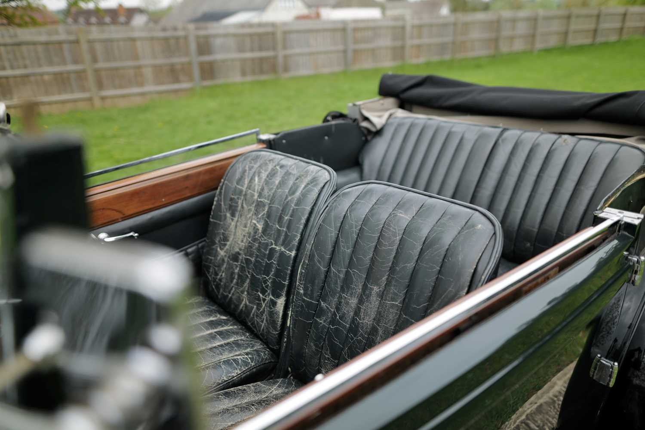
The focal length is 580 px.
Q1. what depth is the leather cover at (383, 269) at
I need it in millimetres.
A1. 1282 millimetres.

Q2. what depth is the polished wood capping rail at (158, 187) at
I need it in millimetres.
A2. 1750 millimetres.

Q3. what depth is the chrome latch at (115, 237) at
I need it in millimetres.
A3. 1638 millimetres.

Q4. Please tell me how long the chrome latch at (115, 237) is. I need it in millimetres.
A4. Looks like 125 millimetres.

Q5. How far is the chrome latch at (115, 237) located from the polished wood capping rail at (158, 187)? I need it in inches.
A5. About 8.1 inches.

